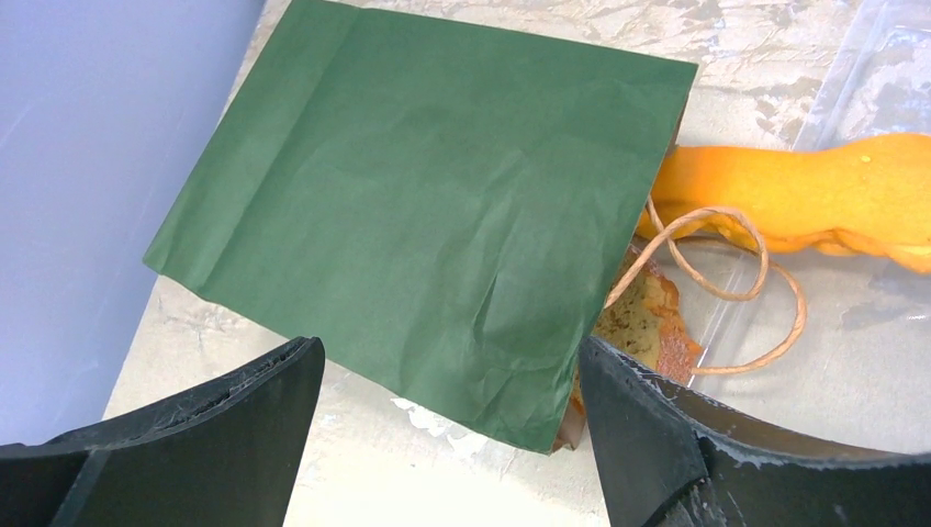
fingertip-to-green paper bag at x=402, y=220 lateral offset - Left by 1.1 inches
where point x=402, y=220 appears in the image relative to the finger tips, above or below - Above
